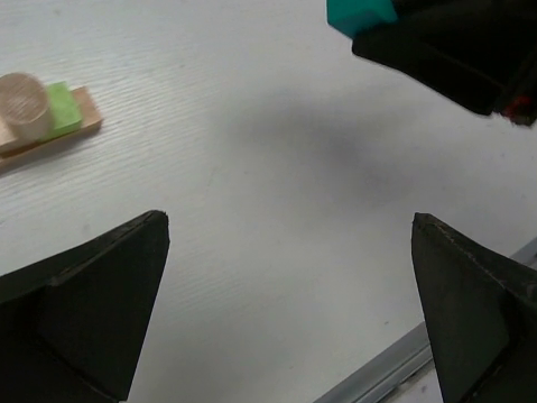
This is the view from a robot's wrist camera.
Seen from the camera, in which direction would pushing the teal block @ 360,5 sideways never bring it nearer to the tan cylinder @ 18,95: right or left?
Right.
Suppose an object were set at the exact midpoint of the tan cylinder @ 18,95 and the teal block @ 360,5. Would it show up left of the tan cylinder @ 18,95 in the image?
No.
